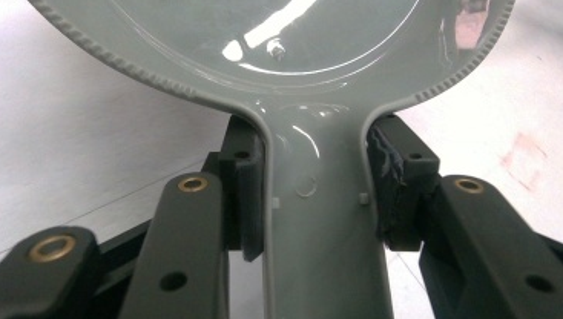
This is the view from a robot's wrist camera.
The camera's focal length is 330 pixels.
Operator: Please identify which of point (x=86, y=144) and point (x=299, y=68) is nearest the camera.
Robot: Point (x=299, y=68) is nearer the lens.
Operator: how far is it point (x=299, y=68) to point (x=102, y=95)
Answer in meters.
Robot: My estimate is 0.108 m.
Operator: What is the direct line distance between point (x=86, y=144) and point (x=256, y=172) in meters?
Robot: Close to 0.111 m.
Operator: Taking point (x=256, y=172) as the closer one, how much farther is point (x=102, y=95) in meters?
Robot: I'd say 0.088 m.
Operator: What is the distance between the camera and point (x=425, y=105) in meters?
Robot: The camera is 0.226 m from point (x=425, y=105).
Operator: Is point (x=79, y=290) more than 0.07 m from where the picture was taken? Reply YES or NO.
Robot: NO
Operator: what is distance of point (x=543, y=134) to the camera
Answer in meters.
Robot: Roughly 0.245 m from the viewpoint.
